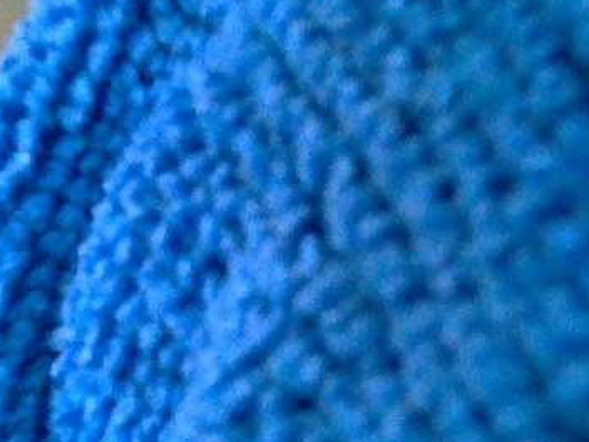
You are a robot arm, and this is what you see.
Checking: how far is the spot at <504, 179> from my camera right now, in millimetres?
38 millimetres

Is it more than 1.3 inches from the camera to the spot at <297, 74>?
Yep

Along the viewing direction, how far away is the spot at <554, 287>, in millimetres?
34 millimetres

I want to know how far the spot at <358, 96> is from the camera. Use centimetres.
4.3 centimetres

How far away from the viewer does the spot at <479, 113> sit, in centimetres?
3.8 centimetres

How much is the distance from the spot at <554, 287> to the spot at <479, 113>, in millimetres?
11 millimetres

